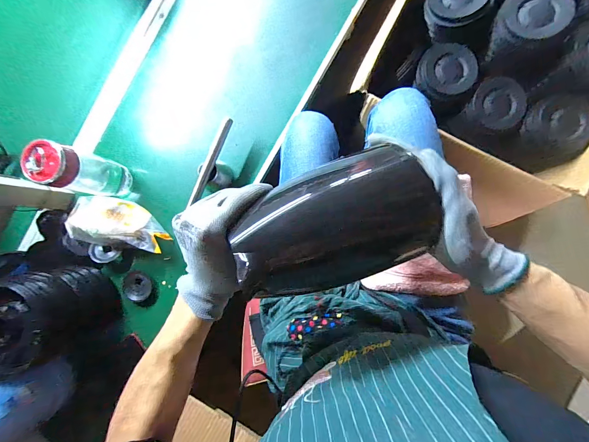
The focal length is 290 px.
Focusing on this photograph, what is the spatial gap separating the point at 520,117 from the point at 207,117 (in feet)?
2.234

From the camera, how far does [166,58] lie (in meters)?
0.599

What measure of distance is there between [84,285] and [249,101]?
1.569 ft

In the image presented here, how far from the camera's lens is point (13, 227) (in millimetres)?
558

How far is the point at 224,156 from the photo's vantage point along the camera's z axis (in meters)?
0.562

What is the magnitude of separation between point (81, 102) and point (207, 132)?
46.0 cm

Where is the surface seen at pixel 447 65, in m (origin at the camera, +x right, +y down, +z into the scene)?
(0.315, -0.319, 0.611)

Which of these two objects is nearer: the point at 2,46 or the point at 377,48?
the point at 377,48

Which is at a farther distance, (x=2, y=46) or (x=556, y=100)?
(x=2, y=46)

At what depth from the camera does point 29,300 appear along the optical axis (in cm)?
42.6

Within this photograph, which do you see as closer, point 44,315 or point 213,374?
point 44,315

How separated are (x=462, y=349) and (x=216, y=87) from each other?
65.5 centimetres

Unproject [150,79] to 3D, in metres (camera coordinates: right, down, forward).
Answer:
(-0.296, -0.290, 0.593)

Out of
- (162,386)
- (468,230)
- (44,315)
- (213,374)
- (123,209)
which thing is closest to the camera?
(468,230)

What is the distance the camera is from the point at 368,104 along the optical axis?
59.1 centimetres

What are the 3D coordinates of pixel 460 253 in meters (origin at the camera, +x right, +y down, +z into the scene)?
(0.154, 0.030, 0.271)

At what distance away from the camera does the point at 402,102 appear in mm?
454

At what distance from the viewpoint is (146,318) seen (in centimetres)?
58.5

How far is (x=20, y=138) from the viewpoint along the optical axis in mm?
673

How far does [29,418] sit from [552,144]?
110.6 cm

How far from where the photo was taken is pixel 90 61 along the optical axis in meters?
0.864

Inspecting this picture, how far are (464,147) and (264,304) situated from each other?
0.485 meters

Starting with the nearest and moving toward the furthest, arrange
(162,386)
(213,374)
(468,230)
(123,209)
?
(468,230) < (162,386) < (123,209) < (213,374)
